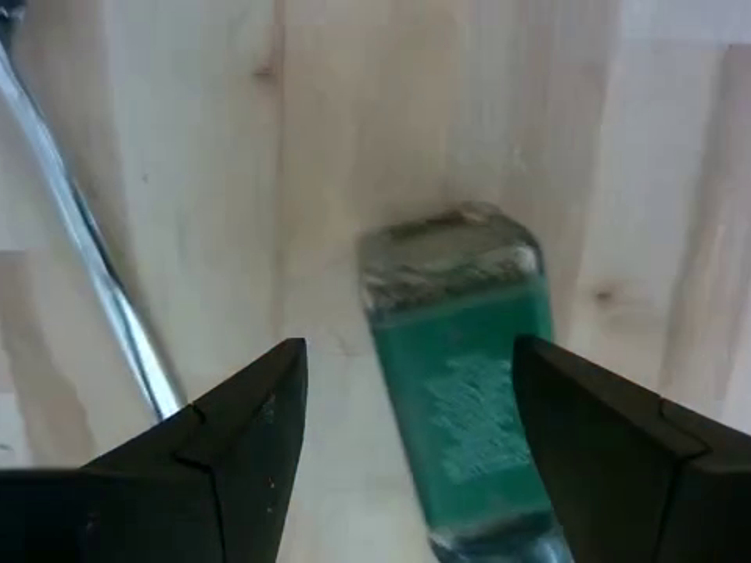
Suppose someone at the camera is told the metal spoon at [96, 268] is leftward of the small green spice jar at [468, 376]. Were they told the truth?
yes

If the robot's rightward approach in the camera view was meant to end in line with the metal spoon at [96, 268], which error did it make, overshot or stopped short?
overshot

Treating the picture as a map oriented with north at the top, which is further south: the metal spoon at [96, 268] or the small green spice jar at [468, 376]?
the small green spice jar

